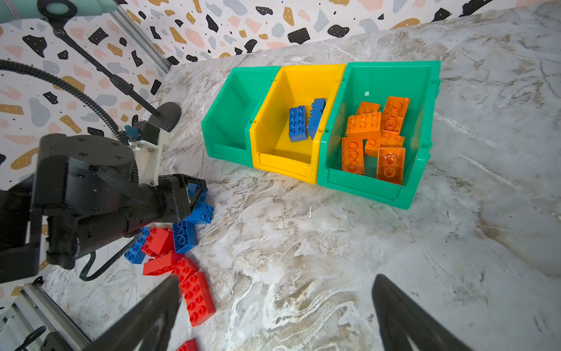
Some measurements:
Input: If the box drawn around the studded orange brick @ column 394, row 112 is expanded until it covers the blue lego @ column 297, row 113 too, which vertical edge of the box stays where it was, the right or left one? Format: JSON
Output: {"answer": "right"}
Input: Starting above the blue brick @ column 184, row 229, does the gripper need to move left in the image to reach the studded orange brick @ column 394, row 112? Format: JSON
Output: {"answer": "no"}
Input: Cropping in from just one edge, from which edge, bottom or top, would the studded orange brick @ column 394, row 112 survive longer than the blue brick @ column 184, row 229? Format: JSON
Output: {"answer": "bottom"}
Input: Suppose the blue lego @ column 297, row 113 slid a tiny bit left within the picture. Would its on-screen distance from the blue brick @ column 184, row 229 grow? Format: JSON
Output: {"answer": "no"}
